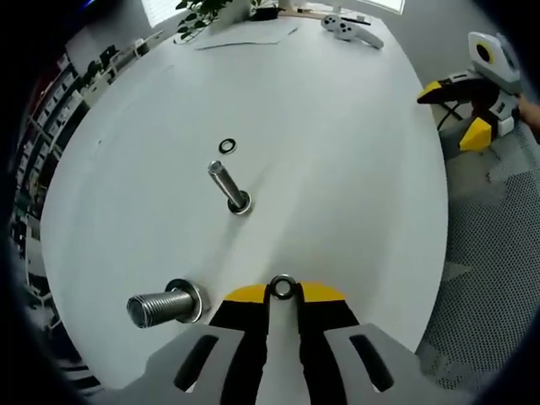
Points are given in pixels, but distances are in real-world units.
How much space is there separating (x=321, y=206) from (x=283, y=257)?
0.051m

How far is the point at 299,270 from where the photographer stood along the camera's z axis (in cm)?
12.8

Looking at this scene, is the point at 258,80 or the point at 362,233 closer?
the point at 362,233

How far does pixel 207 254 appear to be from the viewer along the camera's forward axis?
13.5cm

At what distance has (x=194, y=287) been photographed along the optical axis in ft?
0.367

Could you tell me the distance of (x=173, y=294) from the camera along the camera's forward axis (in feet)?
0.315

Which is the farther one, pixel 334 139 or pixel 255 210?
pixel 334 139

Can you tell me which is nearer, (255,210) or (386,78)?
(255,210)

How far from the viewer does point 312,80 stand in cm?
20.4

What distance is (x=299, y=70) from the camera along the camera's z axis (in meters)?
0.215

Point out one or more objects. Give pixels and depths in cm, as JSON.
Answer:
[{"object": "thick threaded stud", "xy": [164, 306], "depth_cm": 7.7}, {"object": "washer", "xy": [282, 288], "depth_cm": 12.3}]

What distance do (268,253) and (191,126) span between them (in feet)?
0.574

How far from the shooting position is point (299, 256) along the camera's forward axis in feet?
0.431

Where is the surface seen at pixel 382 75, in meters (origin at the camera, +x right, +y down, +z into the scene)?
(0.183, -0.233, 0.215)

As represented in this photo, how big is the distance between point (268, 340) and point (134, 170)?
242 millimetres

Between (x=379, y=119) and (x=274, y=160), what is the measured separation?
0.142 metres

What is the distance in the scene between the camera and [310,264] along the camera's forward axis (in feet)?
0.424

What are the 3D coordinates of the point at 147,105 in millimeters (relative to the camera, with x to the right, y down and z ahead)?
(-249, -188, 223)
